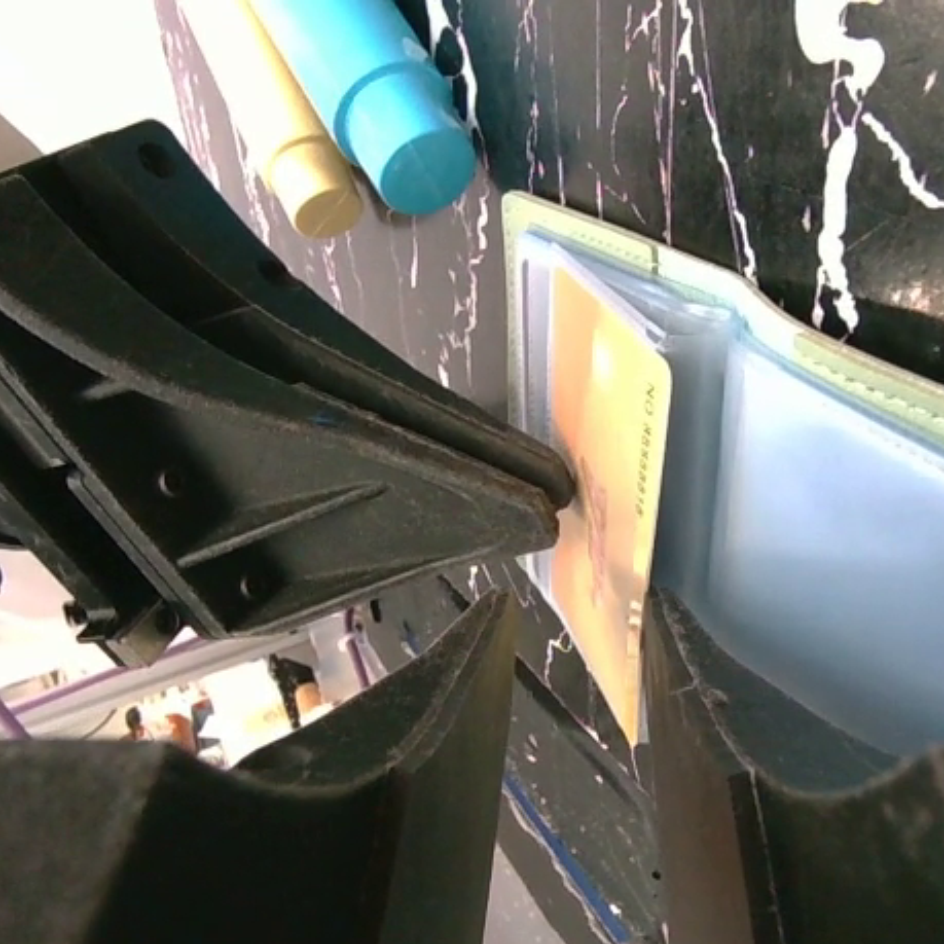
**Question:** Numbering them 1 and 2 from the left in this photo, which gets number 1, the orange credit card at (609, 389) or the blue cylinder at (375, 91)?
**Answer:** The blue cylinder

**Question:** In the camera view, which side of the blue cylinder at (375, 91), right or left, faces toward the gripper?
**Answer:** Right

